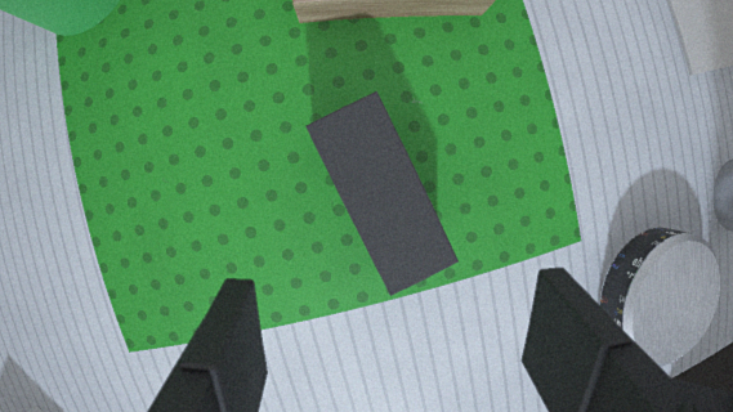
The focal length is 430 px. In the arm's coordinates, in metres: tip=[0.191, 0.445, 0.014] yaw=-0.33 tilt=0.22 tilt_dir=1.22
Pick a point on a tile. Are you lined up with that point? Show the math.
Tile: pixel (705, 12)
Where the gripper would land: (375, 251)
Error right in the image ~ 0.247 m
Error up in the image ~ 0.146 m
Image right, in the arm's axes = (cos(yaw), sin(yaw)) = (cos(-0.33), sin(-0.33)) = (0.946, -0.324)
Image up, in the arm's axes = (-sin(yaw), cos(yaw)) = (0.324, 0.946)
Move = error right * image right + error up * image up = 0.247 * (0.946, -0.324) + 0.146 * (0.324, 0.946) = (0.281, 0.058) m
Goal = tip + move = (0.191, 0.445) + (0.281, 0.058) = (0.472, 0.503) m
Length of the move = sqrt(0.281**2 + 0.058**2) = 0.287 m
Lined up (within 0.02 m)? 0.287 >= 0.02, so no
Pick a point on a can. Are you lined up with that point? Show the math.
Can: pixel (662, 291)
Where the gripper would land: (375, 251)
Error right in the image ~ 0.166 m
Error up in the image ~ -0.037 m
Image right, in the arm's axes = (cos(yaw), sin(yaw)) = (cos(-0.33), sin(-0.33)) = (0.946, -0.324)
Image up, in the arm's axes = (-sin(yaw), cos(yaw)) = (0.324, 0.946)
Move = error right * image right + error up * image up = 0.166 * (0.946, -0.324) + (-0.037) * (0.324, 0.946) = (0.145, -0.089) m
Goal = tip + move = (0.191, 0.445) + (0.145, -0.089) = (0.336, 0.356) m
Length of the move = sqrt(0.145**2 + (-0.089)**2) = 0.170 m
Lined up (within 0.02 m)? 0.170 >= 0.02, so no
